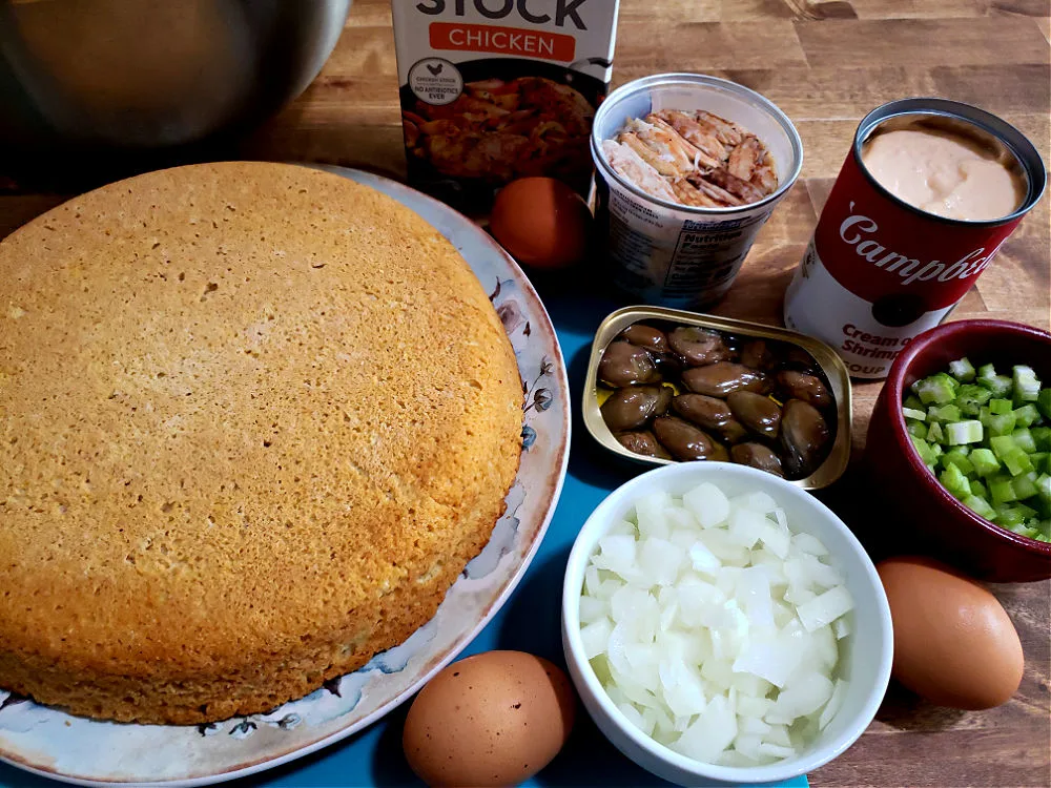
I'm curious how wide the red and white can label at [883, 271] is. (Unit: centimetres)
Answer: I'd estimate 6.0 cm.
What's the physical length of the open tin of smoked oyster (centimetres)?
Answer: I make the open tin of smoked oyster about 9.9 cm.
Tell me the actual length of the red and white can label at [883, 271]. (Unit: centimetres)
Answer: It's about 9.1 cm long.
